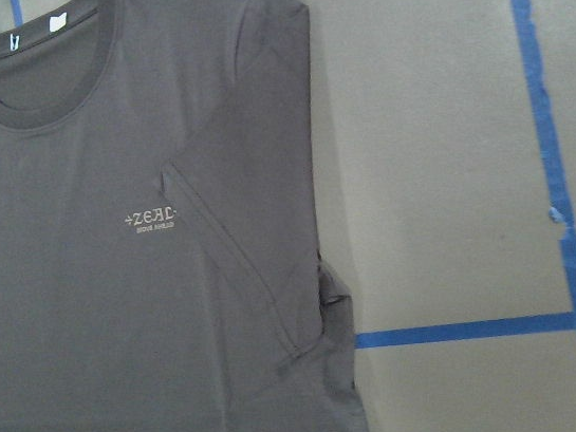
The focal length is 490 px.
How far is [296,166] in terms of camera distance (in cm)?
33.8

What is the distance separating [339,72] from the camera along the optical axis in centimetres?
32.7

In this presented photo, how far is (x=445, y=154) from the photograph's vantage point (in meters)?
0.30

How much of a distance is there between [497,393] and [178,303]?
228mm

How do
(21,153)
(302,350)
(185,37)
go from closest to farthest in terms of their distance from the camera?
(302,350), (185,37), (21,153)

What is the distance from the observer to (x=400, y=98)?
0.31 metres

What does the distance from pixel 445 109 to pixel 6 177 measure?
389 mm

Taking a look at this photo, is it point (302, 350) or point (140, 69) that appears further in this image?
point (140, 69)

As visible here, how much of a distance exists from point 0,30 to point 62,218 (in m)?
0.20

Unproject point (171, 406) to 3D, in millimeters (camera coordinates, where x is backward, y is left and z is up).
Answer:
(-377, 88, -145)

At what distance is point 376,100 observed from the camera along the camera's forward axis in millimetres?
316

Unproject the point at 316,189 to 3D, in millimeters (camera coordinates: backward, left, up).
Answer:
(-333, -20, 18)

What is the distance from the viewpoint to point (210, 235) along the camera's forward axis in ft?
1.20

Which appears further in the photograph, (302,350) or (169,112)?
(169,112)

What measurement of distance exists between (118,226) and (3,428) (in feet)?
0.74

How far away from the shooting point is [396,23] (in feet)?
1.02

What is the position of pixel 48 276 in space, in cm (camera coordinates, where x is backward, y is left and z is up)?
(-43.1, 20.9, -5.2)

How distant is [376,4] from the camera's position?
31.7cm

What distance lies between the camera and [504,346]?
0.936 feet

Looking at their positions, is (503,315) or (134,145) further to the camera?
(134,145)

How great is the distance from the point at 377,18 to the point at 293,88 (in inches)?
2.83

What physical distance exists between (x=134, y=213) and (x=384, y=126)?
0.21m

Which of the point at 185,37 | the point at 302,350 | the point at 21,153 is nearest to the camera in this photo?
the point at 302,350
